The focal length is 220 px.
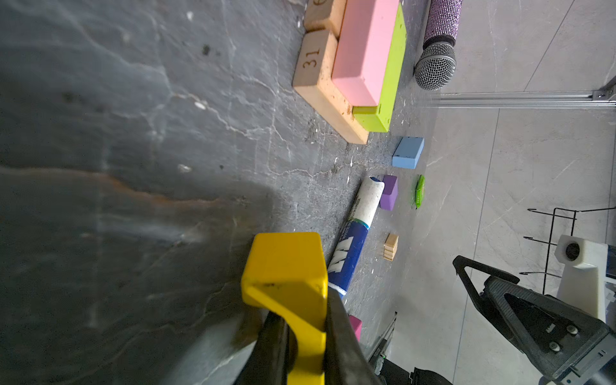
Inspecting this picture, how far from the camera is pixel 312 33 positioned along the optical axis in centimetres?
9.8

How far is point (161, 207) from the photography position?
62 mm

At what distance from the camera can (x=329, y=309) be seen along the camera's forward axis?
7.5cm

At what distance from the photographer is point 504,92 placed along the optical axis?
69.8 centimetres

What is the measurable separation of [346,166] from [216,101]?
0.115 m

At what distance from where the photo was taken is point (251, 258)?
0.079 meters

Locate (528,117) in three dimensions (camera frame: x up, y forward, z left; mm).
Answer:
(194, 688, -707)

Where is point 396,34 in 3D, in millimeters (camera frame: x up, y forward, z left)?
(78, 122, -51)

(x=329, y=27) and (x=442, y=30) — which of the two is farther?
(x=442, y=30)

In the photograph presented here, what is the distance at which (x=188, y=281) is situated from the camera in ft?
0.241

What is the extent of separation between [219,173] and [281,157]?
33 millimetres

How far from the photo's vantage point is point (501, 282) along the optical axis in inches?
8.63

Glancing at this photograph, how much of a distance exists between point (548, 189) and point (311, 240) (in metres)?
0.885

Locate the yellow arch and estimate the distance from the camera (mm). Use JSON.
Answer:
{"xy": [286, 263], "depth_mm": 78}

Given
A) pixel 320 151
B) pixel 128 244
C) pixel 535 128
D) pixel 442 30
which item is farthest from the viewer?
pixel 535 128

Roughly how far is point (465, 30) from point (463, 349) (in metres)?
0.831

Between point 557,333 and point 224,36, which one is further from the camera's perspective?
point 557,333

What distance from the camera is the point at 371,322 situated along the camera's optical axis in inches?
14.28
